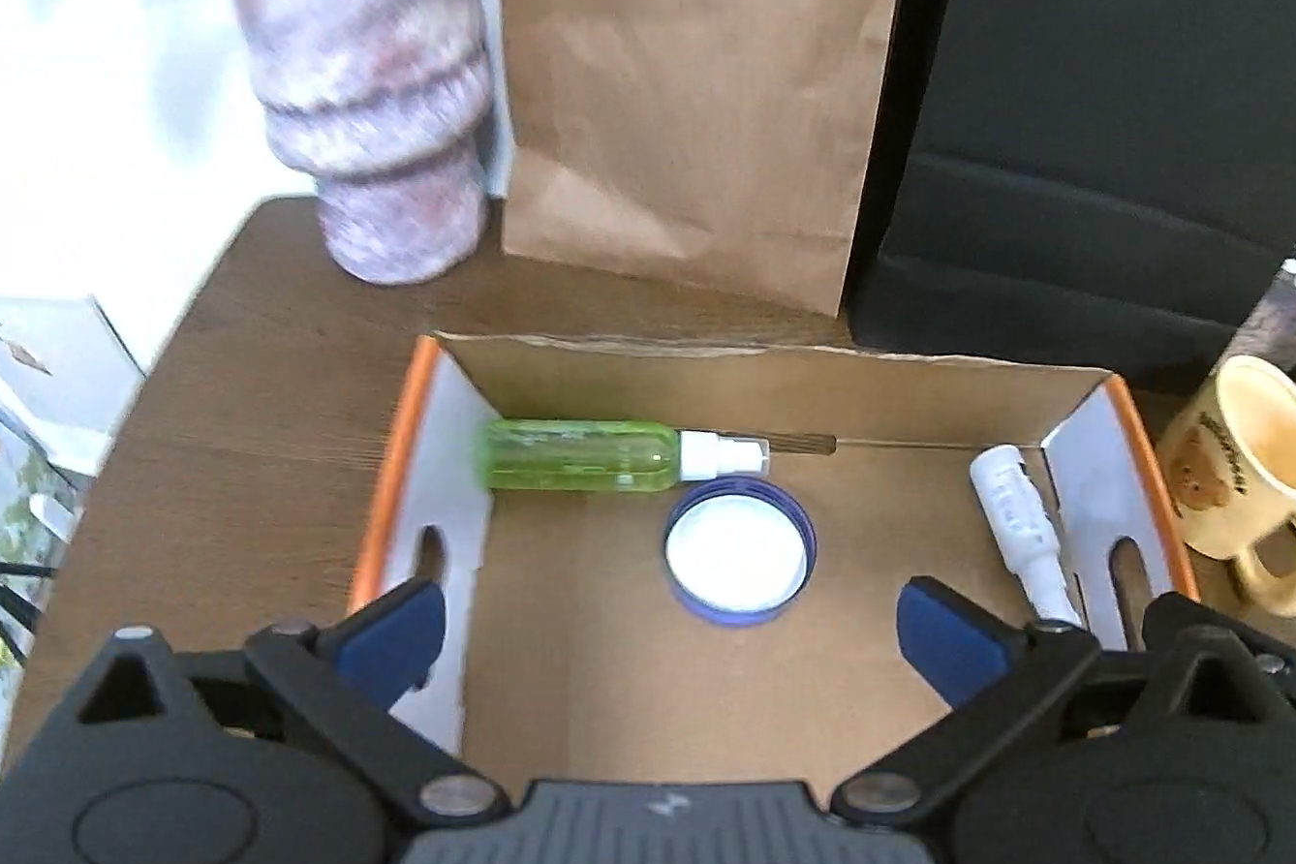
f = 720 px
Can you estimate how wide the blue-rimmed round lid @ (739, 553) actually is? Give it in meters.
0.070 meters or so.
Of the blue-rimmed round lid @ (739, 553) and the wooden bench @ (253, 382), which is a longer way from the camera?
The wooden bench.
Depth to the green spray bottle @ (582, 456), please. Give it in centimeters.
Maybe 32.3 centimeters.
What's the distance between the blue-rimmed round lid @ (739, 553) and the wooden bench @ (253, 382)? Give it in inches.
approx 11.5 inches
